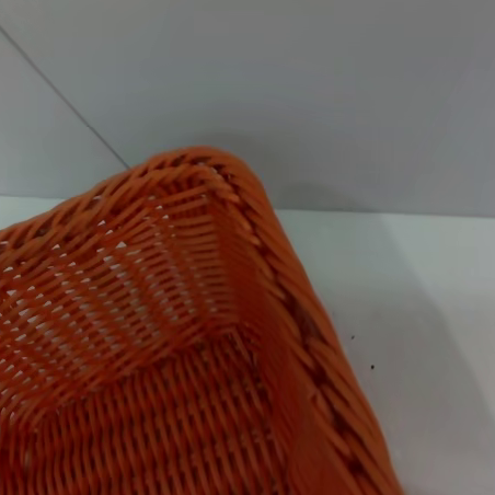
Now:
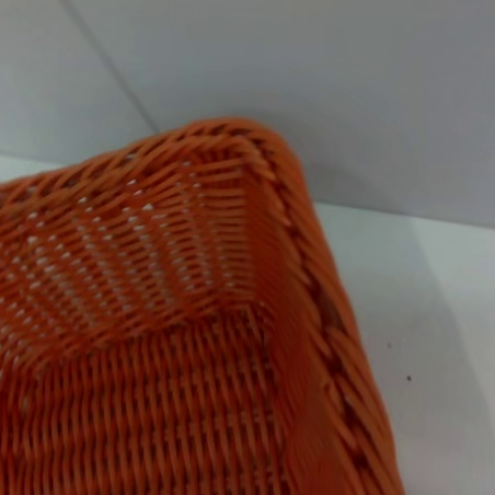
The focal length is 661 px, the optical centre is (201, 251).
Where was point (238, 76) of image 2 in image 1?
[189, 101]
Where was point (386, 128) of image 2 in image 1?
[336, 132]
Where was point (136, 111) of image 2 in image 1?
[102, 146]
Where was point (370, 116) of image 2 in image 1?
[319, 123]
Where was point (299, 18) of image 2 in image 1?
[232, 40]
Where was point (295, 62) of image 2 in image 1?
[238, 82]
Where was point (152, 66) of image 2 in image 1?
[108, 102]
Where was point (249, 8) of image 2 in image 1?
[184, 36]
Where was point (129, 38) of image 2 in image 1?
[82, 79]
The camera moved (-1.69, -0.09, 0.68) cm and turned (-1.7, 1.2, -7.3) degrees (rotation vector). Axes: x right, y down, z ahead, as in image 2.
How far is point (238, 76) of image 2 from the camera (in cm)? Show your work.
Same point in image 1: (189, 101)
Lens distortion: small
With the camera's turn undone = (189, 101) rotated by (1.7, -1.2, 7.3) degrees = (196, 79)
Shift in x = 196 - 238 = -42 px
Pixels from centre = 196 - 201 = -5 px
Depth = (focal length * move right - pixels from centre * move ahead) / shift = (661 * (-1.69) - (-5) * 0.68) / (-42) = (-1117.09 - (-3.4)) / (-42) = -1113.69 / (-42) = 26.5 cm
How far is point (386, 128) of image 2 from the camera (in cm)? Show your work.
Same point in image 1: (336, 132)
Lens distortion: small
With the camera's turn undone = (336, 132) rotated by (1.7, -1.2, 7.3) degrees = (338, 130)
Shift in x = 338 - 386 = -48 px
Pixels from centre = 338 - 201 = 137 px
Depth = (focal length * move right - pixels from centre * move ahead) / shift = (661 * (-1.69) - 137 * 0.68) / (-48) = (-1117.09 - 93.16) / (-48) = -1210.25 / (-48) = 25.2 cm
